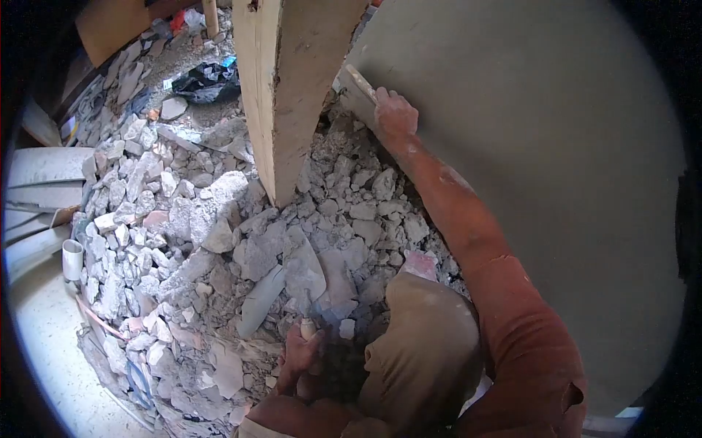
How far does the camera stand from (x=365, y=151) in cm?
67.7

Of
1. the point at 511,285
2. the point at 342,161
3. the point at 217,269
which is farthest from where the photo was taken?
the point at 342,161

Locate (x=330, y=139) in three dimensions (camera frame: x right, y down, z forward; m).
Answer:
(-0.055, -0.255, 0.626)

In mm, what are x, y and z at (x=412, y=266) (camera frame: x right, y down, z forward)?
(191, 122, 659)

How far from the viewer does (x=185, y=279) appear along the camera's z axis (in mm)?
438

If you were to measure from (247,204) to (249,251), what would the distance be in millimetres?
147

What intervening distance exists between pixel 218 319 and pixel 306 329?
22.7 cm

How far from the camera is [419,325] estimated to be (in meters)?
0.235

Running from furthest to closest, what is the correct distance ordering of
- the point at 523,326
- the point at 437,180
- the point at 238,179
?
the point at 238,179, the point at 437,180, the point at 523,326

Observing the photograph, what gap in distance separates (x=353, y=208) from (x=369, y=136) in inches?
9.42

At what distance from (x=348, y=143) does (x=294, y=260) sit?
36.5 cm

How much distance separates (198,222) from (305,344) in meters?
0.368

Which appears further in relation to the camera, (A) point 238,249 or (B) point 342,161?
(B) point 342,161

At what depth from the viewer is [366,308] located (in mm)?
593

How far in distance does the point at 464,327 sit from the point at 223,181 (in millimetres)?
577

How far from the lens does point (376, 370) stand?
276 mm

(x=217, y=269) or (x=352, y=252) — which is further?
(x=352, y=252)

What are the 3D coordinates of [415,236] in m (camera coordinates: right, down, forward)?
(0.218, 0.033, 0.718)

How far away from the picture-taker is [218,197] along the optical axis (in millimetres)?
477

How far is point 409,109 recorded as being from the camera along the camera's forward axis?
41.3 centimetres

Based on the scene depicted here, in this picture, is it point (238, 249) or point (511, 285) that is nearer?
point (511, 285)

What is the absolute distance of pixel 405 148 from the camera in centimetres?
40.6

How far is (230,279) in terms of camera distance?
1.526ft
